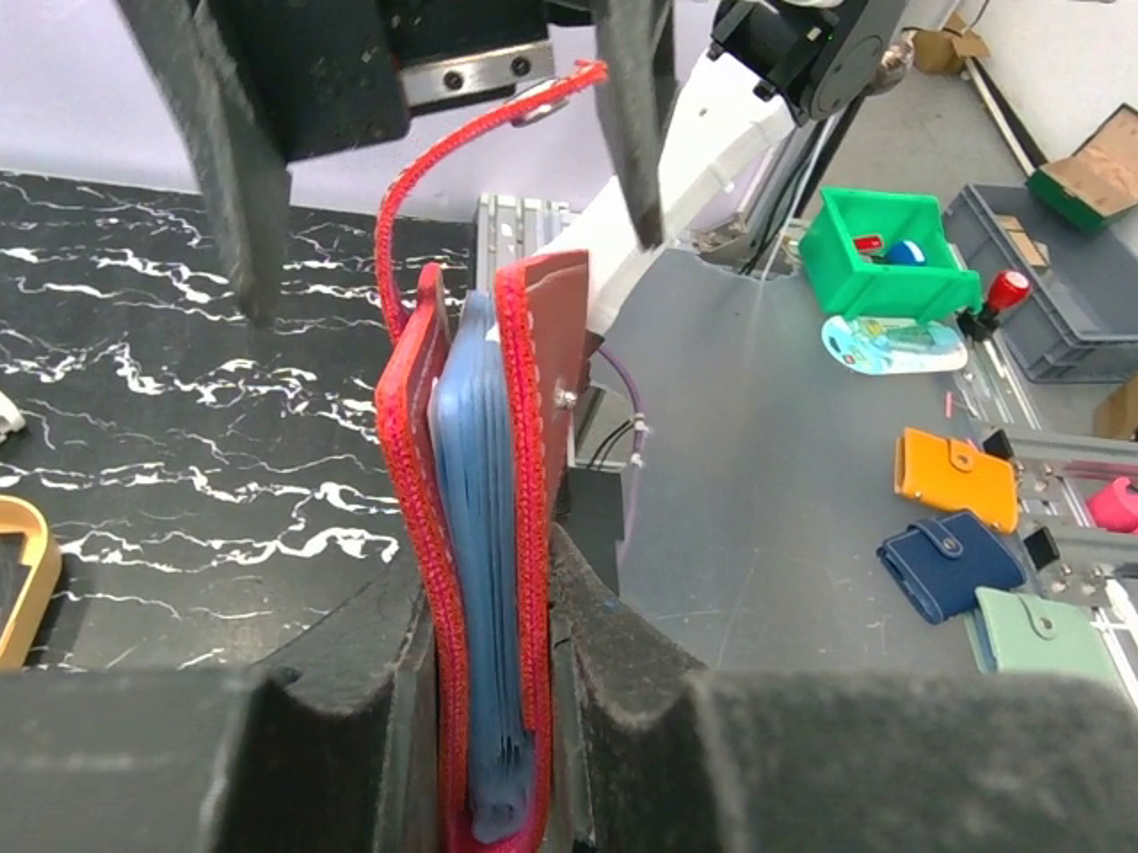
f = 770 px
<question>Let me know the length of the wallet at (952, 478). Round it.</question>
<answer>0.11 m</answer>
<question>Tell me the distance from the viewpoint to the wallet at (952, 478). Round it.</question>
<answer>0.70 m</answer>
